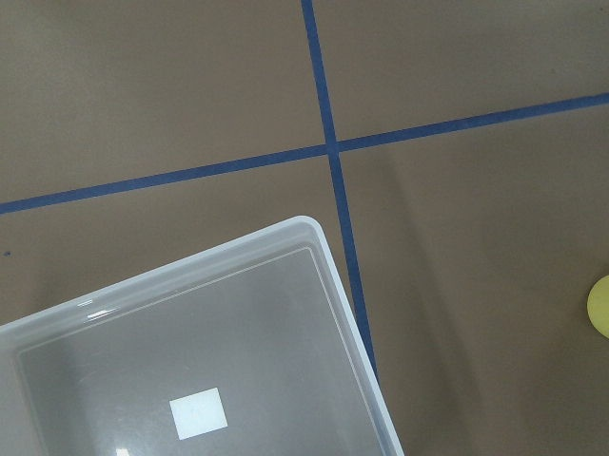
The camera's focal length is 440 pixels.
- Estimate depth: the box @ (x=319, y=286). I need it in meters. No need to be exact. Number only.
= 0.39
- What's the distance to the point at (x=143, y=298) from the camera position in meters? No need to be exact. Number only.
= 0.39
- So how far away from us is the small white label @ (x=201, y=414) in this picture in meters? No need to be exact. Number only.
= 0.38
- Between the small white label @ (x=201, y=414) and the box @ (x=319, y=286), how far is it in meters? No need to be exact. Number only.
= 0.15
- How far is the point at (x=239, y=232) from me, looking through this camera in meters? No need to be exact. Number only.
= 0.40
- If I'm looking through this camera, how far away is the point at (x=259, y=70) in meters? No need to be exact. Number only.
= 0.41
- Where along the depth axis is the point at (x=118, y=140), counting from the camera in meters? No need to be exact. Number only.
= 0.40
